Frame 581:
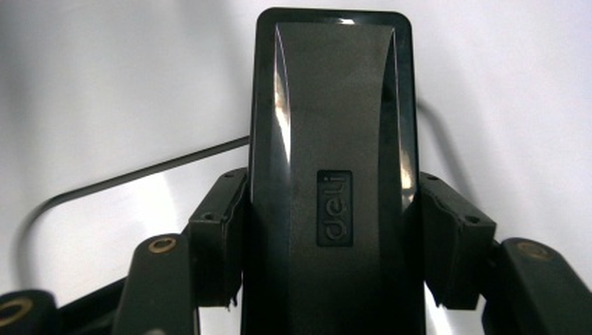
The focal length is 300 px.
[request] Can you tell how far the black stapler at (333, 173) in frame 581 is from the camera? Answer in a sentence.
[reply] As far as I can tell, the black stapler at (333, 173) in frame 581 is 7.8 cm from the camera.
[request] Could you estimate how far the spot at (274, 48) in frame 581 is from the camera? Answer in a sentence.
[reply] The photo places the spot at (274, 48) in frame 581 at a depth of 8.4 cm.
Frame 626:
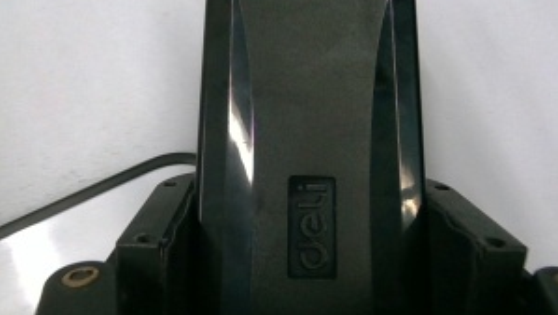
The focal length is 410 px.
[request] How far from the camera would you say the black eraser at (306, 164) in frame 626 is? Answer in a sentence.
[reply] The depth of the black eraser at (306, 164) in frame 626 is 7.9 cm.
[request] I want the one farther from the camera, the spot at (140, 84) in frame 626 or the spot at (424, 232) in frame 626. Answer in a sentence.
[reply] Depth comparison of the spot at (140, 84) in frame 626 and the spot at (424, 232) in frame 626: the farther is the spot at (140, 84) in frame 626.
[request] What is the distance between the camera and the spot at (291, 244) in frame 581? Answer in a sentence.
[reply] The scene depth at the spot at (291, 244) in frame 581 is 7.5 cm.
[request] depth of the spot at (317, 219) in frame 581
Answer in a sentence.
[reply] Measured from the camera, the spot at (317, 219) in frame 581 is 7.6 cm away.
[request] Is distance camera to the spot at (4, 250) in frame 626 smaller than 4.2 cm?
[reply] No
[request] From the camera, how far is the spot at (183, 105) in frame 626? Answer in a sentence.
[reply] The spot at (183, 105) in frame 626 lies at roughly 12.2 cm from the camera.
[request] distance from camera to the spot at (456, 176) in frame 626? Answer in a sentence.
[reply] The estimated depth of the spot at (456, 176) in frame 626 from the camera is 12.7 cm.
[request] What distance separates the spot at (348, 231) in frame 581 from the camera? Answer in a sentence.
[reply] Measured from the camera, the spot at (348, 231) in frame 581 is 7.6 cm away.
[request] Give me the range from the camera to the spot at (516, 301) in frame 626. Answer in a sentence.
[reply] Along the camera's viewing axis, the spot at (516, 301) in frame 626 is 6.4 cm out.
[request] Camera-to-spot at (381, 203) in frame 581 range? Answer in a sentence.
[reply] The distance between the lens and the spot at (381, 203) in frame 581 is 7.7 cm.
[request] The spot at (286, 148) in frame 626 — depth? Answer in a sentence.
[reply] In camera coordinates, the spot at (286, 148) in frame 626 has a depth of 7.9 cm.
